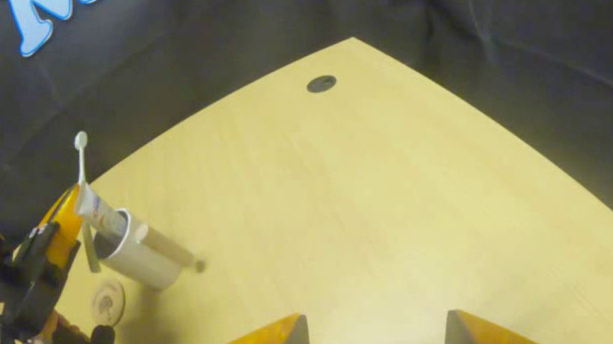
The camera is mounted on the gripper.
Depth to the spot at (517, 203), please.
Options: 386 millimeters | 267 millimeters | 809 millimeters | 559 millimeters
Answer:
267 millimeters
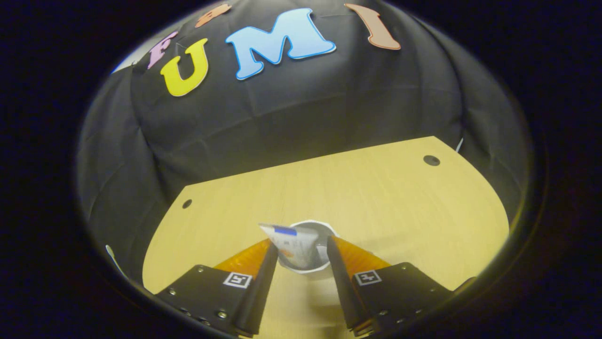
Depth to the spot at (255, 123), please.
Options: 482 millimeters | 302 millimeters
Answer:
482 millimeters
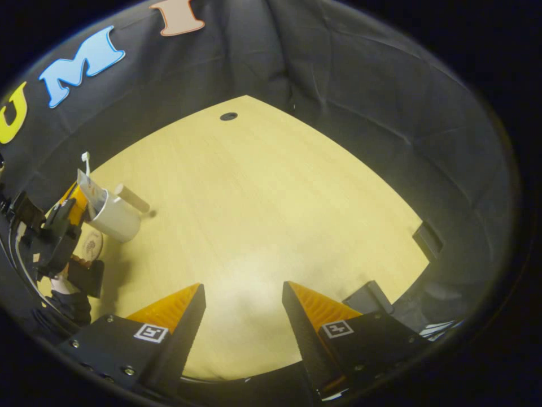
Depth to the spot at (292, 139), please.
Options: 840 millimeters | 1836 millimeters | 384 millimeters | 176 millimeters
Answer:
384 millimeters
